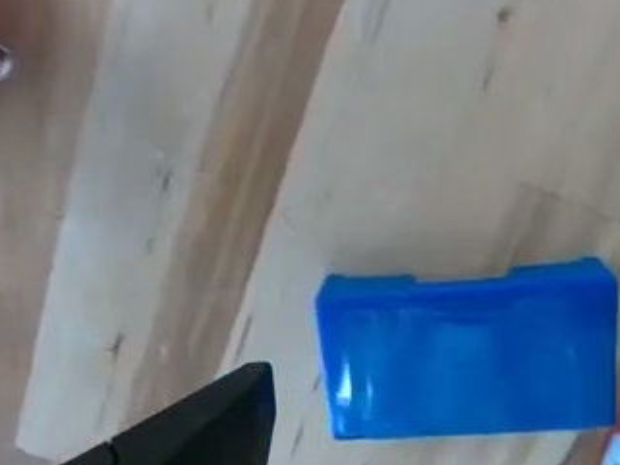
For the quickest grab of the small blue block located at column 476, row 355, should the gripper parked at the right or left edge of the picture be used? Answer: Right.
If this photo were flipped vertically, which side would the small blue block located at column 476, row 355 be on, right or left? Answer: Right.
